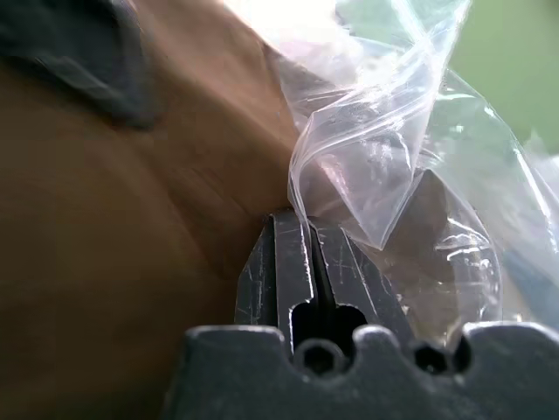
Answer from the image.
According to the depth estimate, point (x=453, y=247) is 10.9 cm from the camera.
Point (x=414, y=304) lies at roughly 9.9 cm from the camera.
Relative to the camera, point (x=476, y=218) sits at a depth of 11.5 cm.
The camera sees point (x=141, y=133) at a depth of 8.9 cm.
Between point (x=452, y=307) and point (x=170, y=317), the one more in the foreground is point (x=170, y=317).
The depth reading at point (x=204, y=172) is 9.5 cm.
